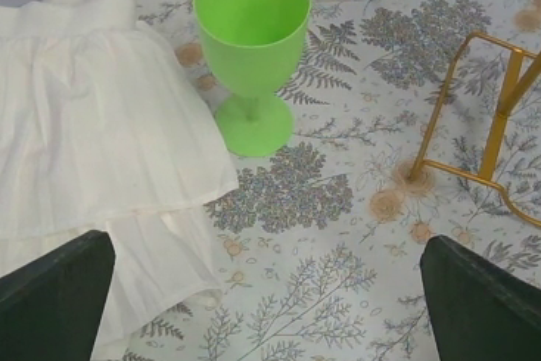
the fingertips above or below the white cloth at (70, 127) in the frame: below
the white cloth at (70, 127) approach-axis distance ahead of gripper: 25.6 centimetres
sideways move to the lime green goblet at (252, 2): 1.2 centimetres left
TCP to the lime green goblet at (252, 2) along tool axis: 30.8 centimetres
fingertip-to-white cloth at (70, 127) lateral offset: 16.6 centimetres left
